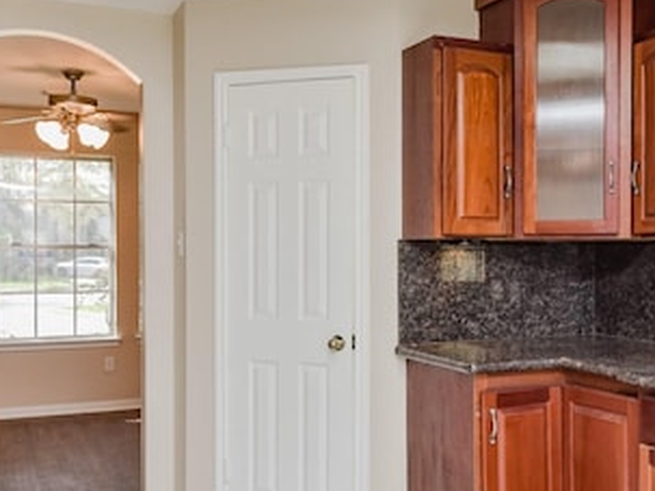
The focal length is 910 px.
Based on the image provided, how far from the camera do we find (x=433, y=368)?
11.4 feet

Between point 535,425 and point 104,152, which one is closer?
point 535,425

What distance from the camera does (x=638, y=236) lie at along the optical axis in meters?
3.23

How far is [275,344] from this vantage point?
3.91 metres

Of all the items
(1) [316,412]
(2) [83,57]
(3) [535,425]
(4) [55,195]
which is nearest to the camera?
(3) [535,425]

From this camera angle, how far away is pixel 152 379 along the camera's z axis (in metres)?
4.30

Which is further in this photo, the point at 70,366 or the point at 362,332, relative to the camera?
the point at 70,366

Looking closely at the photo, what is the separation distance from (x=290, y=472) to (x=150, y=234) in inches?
49.9

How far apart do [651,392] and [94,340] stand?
208 inches

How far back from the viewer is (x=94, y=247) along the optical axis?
725 centimetres

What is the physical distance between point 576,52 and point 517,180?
0.53 meters

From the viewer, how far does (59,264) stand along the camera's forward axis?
7160 millimetres

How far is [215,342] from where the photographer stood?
4012mm

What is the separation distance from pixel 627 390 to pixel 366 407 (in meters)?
1.19

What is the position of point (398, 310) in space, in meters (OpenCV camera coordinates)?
(0.29, 0.27, 3.73)

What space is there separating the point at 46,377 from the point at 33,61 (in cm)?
263

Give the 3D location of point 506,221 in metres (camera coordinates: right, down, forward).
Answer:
(0.70, -0.09, 3.51)

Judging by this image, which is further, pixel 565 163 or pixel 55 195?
pixel 55 195

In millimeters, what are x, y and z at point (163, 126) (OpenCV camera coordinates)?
(-741, -544, 4328)

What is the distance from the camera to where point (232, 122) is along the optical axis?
3.97 m

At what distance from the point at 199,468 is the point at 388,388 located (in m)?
0.94

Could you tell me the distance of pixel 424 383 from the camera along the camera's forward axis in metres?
3.55

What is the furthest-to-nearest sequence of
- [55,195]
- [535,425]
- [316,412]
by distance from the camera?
[55,195] → [316,412] → [535,425]
